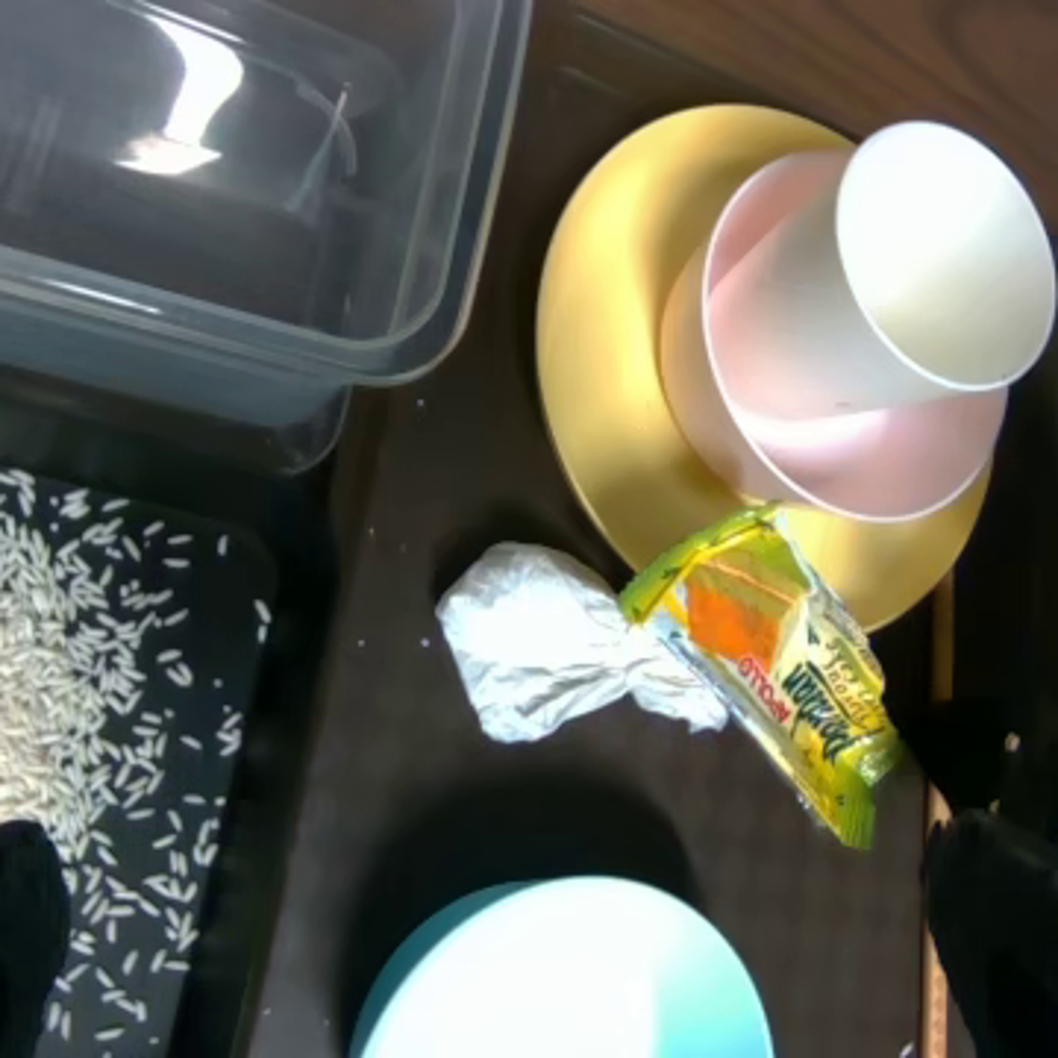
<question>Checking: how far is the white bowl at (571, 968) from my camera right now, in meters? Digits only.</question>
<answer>0.275</answer>
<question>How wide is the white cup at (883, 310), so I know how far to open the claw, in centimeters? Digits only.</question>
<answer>9.4</answer>
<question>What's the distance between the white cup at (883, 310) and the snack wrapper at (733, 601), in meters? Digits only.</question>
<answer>0.089</answer>
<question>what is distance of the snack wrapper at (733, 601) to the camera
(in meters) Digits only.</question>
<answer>0.277</answer>
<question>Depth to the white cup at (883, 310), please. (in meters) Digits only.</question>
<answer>0.253</answer>
